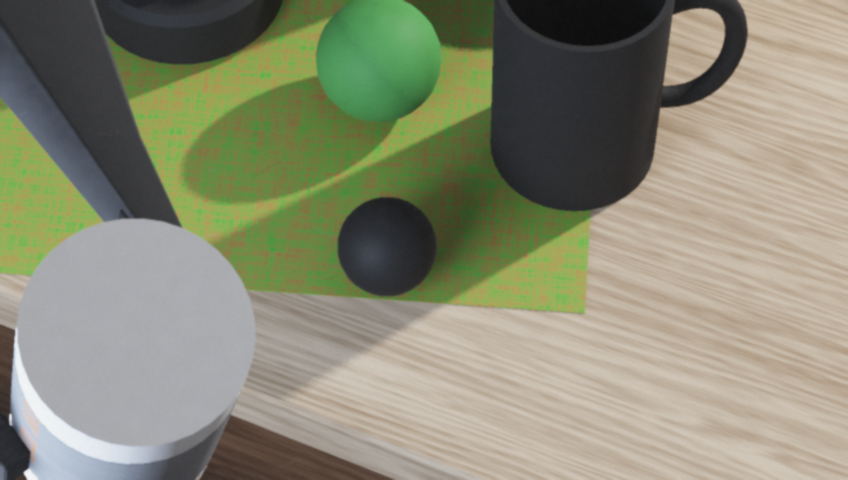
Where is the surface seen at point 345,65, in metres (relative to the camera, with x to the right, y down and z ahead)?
(-0.035, -0.077, 0.961)

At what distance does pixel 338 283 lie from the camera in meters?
0.952

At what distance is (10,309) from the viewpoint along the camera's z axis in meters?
0.958

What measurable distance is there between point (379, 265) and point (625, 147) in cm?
12.0

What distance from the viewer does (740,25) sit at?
93.2 centimetres

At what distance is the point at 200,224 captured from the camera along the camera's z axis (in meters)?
0.970

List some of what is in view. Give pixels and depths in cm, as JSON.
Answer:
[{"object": "bottle", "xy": [129, 354], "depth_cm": 43.6}, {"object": "mug", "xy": [590, 96], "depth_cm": 90.3}]

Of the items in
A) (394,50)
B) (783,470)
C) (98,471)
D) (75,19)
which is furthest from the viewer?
(394,50)

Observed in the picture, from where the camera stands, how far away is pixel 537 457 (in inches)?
35.59

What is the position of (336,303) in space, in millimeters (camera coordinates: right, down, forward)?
(-38, 28, 947)

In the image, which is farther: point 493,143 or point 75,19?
point 493,143

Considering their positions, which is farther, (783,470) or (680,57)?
(680,57)

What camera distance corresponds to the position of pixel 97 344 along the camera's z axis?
435 mm

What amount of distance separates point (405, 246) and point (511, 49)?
94mm

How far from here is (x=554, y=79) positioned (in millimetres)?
897

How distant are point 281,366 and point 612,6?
214mm

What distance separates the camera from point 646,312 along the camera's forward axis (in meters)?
0.943

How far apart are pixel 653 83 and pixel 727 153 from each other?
85 mm
